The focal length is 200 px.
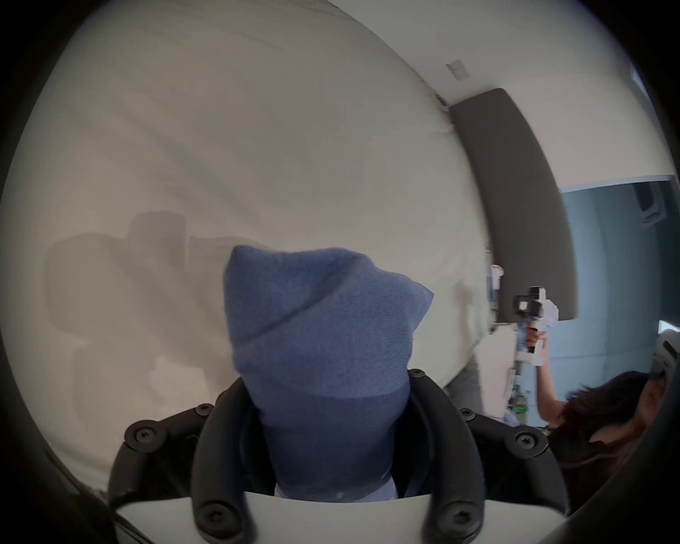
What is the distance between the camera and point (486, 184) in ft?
2.97

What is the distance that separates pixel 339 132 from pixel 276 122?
9.4 cm

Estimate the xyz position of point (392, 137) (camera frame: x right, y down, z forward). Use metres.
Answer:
(0.099, -0.257, 0.320)

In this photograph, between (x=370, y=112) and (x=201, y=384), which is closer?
(x=201, y=384)

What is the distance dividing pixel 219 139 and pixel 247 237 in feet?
0.33

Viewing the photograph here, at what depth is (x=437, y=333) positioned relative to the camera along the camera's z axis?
34.2cm

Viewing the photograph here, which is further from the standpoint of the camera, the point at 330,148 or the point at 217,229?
the point at 330,148

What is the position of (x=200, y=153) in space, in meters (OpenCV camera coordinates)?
(-0.119, -0.101, 0.125)

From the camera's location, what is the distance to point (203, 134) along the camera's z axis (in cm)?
12.5

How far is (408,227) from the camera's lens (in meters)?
0.30

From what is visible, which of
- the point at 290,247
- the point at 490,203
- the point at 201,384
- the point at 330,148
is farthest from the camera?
the point at 490,203

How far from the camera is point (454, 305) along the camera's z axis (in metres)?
0.40

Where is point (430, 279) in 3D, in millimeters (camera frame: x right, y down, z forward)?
(157, 12, 331)

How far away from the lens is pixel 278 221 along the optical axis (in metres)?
0.17

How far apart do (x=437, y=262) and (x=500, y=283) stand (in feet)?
2.87

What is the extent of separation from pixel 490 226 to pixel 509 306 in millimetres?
463

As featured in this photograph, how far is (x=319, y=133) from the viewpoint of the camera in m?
0.21

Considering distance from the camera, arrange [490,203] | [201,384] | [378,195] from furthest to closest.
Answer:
[490,203], [378,195], [201,384]

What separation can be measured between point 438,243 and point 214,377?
1.348ft

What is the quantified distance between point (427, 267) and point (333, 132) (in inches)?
10.18

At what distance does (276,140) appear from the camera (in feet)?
0.57

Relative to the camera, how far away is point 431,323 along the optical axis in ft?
1.08

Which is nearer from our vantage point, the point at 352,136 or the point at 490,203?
the point at 352,136
